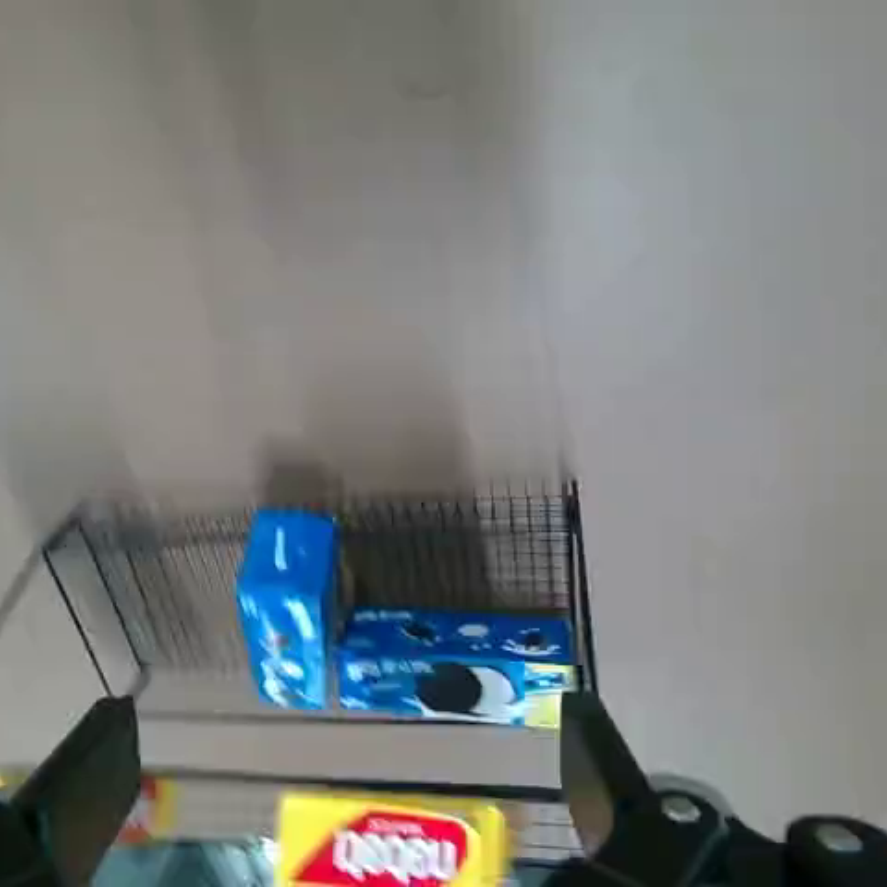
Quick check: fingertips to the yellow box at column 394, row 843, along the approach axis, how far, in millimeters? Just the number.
122
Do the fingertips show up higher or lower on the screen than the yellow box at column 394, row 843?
higher
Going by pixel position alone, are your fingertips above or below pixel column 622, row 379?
below
